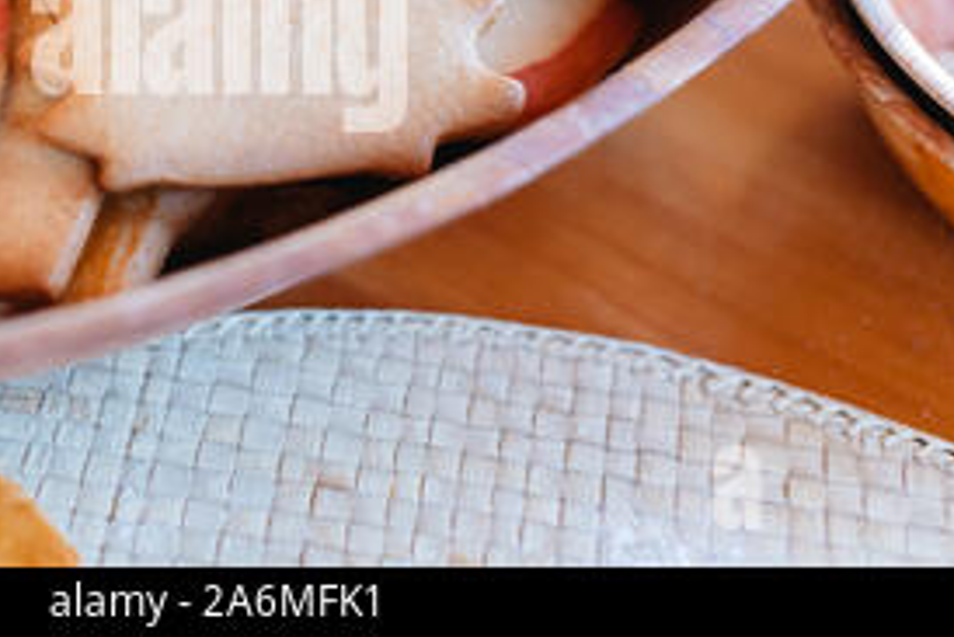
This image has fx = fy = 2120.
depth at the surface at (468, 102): 0.374 m
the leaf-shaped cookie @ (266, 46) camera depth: 0.372 m
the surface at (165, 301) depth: 0.328 m
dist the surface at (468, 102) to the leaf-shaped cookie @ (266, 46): 0.037 m
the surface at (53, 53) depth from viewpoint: 0.374 m
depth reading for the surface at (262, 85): 0.371 m
